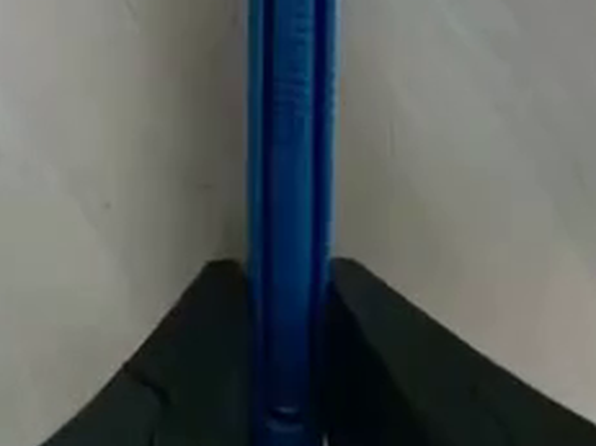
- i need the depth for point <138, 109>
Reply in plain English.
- Close to 10.3 centimetres.
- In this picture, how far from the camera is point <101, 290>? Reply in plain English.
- Close to 10.6 centimetres.
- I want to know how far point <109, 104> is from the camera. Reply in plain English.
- 10.2 centimetres.
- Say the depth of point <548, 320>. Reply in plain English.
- Approximately 11.1 centimetres.
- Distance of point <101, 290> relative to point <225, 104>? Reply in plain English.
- roughly 2.8 centimetres
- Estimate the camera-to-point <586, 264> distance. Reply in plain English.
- Around 11.0 centimetres.
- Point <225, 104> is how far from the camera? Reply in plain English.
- Depth: 10.3 centimetres.
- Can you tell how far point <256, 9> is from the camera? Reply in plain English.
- I'd say 9.6 centimetres.
